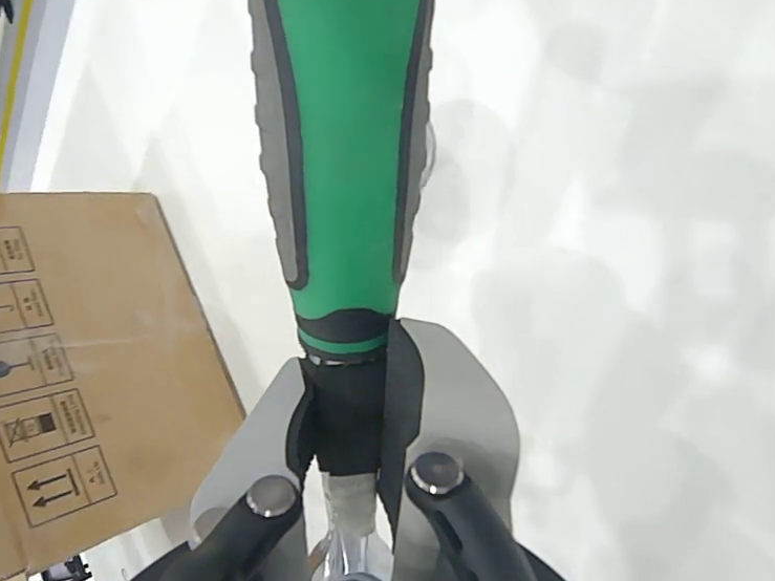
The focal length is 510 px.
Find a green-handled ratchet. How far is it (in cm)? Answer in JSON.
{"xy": [340, 4], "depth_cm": 7.0}
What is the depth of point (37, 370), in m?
0.301
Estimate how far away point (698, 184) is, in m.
0.160
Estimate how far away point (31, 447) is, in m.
0.286
